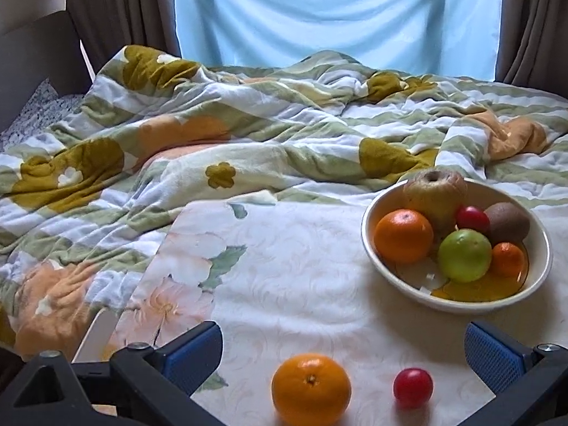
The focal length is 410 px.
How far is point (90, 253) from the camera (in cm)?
70.6
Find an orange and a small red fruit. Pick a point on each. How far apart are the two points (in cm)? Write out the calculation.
Orange: pixel (311, 390), depth: about 26.4 cm
Small red fruit: pixel (414, 385), depth: about 28.6 cm
Offset in the image plane: about 7.5 cm
Depth offset = 28.6 - 26.4 = 2.2 cm
Distance = sqrt(offset in the image plane^2 + depth offset^2) = sqrt(7.5^2 + 2.2^2) = 7.8 cm
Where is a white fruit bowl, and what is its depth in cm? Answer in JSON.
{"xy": [480, 195], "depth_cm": 46.3}
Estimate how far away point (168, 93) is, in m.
1.001
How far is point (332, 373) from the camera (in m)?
0.276
